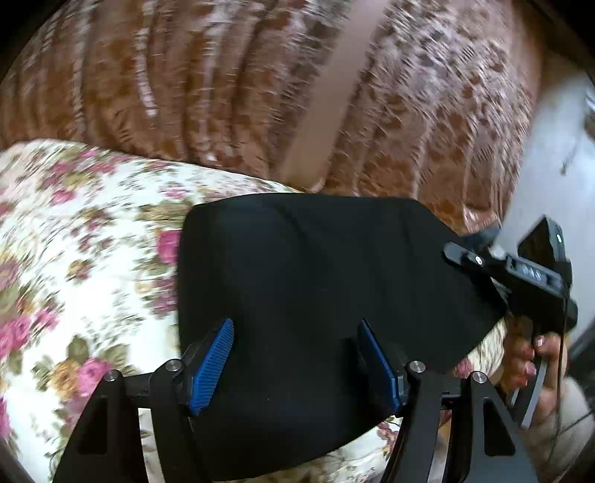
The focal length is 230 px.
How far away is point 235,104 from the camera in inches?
16.77

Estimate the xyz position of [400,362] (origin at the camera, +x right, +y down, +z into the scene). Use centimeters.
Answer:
(4.1, 4.0, 7.6)

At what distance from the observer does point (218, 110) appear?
16.52 inches

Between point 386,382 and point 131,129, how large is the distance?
24.01 inches

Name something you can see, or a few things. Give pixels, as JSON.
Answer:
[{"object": "black pants", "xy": [327, 282]}, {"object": "floral bedspread", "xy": [82, 230]}]

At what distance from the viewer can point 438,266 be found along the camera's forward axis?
0.601ft

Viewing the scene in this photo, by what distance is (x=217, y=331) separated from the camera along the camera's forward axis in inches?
3.94

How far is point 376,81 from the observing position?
0.422 m

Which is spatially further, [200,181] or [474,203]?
[474,203]

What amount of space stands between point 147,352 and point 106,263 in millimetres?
117

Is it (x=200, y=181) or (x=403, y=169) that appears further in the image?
(x=403, y=169)

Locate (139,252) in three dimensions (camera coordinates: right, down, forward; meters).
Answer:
(-0.176, -0.007, 0.214)

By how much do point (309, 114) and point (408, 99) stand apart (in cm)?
31.9

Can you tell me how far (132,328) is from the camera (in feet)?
0.487

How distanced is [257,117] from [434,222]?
1.381ft

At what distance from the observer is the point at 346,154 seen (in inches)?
22.87

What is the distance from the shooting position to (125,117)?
0.330 meters

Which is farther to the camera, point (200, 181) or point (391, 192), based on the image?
point (391, 192)
